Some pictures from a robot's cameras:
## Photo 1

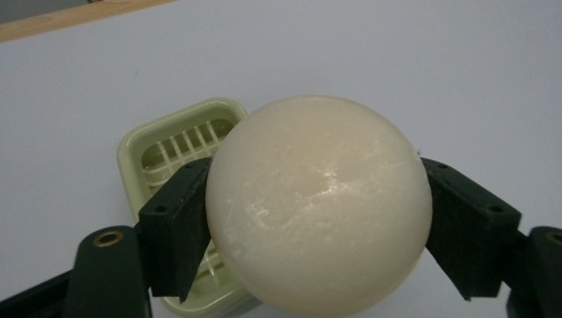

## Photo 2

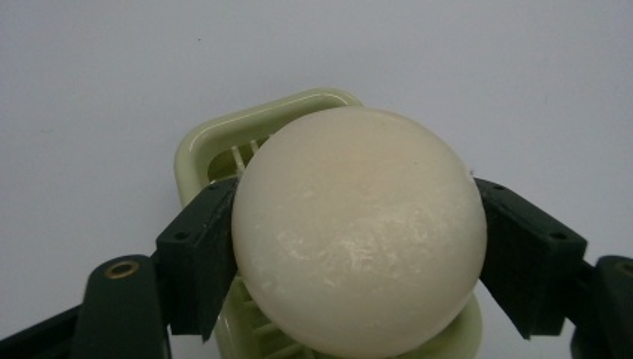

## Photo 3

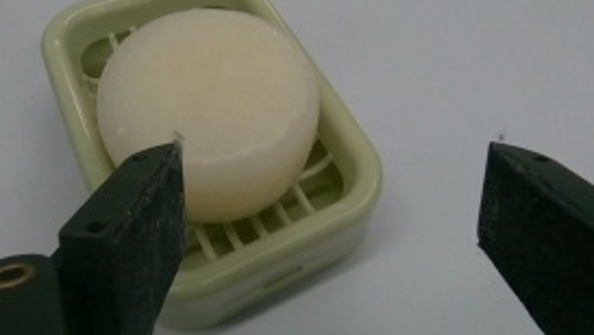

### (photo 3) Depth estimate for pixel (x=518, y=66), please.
~22.0 centimeters

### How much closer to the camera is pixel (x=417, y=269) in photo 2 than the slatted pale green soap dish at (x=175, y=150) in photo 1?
12.5 centimeters

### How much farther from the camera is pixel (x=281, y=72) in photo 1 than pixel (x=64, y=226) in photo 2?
10.5 centimeters

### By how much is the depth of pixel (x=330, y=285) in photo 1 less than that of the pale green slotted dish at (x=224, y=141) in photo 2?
7.4 centimeters

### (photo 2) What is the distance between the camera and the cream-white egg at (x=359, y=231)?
~6.9 centimeters

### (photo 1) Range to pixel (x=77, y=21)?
~28.5 centimeters

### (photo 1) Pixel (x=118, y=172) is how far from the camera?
~20.3 centimeters

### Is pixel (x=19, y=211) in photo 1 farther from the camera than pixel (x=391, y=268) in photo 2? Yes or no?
Yes

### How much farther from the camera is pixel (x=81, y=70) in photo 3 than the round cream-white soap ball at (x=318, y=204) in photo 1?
9.9 centimeters

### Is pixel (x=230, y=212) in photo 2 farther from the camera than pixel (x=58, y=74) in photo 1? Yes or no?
No

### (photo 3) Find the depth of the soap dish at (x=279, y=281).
~14.9 centimeters

